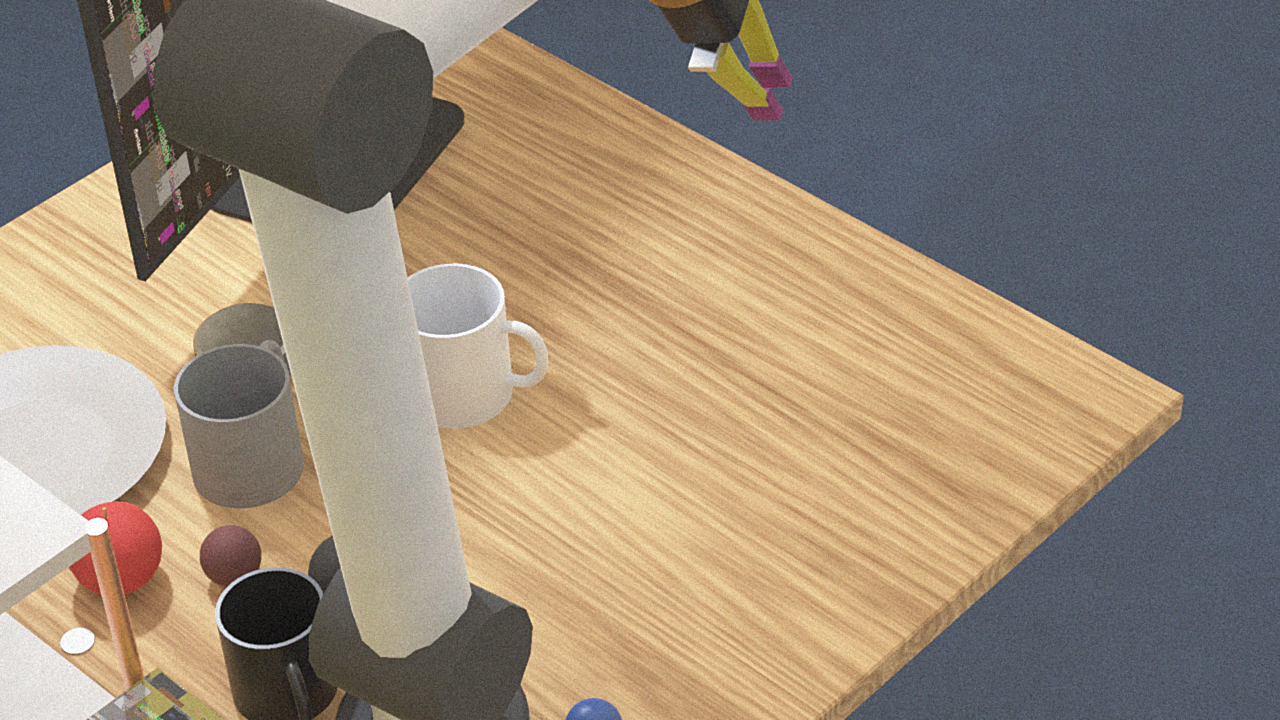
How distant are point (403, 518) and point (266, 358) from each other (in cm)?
45.6

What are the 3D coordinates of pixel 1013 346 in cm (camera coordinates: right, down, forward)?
(31.3, -1.1, 224.0)

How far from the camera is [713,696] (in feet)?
6.46

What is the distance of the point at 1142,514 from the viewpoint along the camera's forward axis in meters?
3.26

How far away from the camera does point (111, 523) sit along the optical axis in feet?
6.67

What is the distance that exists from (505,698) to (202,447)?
0.37 metres

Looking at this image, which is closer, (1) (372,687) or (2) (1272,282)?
(1) (372,687)

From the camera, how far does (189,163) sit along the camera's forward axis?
86.98 inches

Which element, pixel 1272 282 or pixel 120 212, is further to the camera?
pixel 1272 282

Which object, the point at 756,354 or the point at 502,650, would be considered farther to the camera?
the point at 756,354

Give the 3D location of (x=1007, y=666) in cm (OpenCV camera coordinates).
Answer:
(42.4, 35.4, 309.0)

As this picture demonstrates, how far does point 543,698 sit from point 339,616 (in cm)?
20.6

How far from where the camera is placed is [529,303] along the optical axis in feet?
7.56

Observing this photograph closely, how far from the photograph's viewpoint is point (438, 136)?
246.7 cm

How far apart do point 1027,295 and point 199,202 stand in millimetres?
1596

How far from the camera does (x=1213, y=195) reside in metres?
3.71

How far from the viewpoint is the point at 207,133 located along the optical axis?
148.3cm
